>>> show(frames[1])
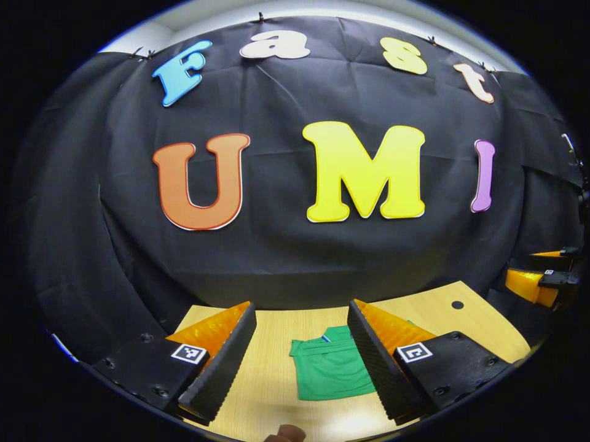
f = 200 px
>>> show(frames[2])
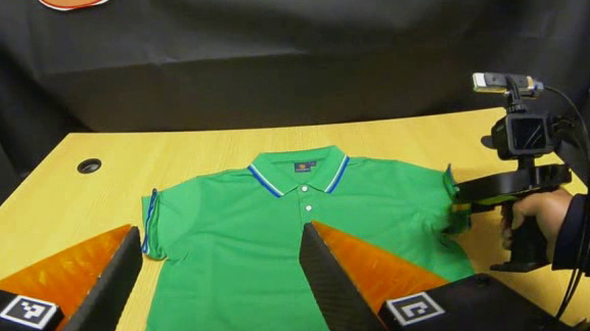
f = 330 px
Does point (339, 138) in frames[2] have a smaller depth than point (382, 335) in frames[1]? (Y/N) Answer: N
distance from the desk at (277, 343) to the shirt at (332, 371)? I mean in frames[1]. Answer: 17.7 cm
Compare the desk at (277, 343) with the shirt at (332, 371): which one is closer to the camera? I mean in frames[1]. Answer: the shirt
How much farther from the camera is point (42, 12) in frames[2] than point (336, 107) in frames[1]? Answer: 9.8 cm
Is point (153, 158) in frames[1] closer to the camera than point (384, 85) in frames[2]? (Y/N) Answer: Y
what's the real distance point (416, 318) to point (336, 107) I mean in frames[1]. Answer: 68.9 cm
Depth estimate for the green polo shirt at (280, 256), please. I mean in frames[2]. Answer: 40.4 cm
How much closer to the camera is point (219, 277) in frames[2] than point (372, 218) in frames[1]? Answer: 6.9 cm
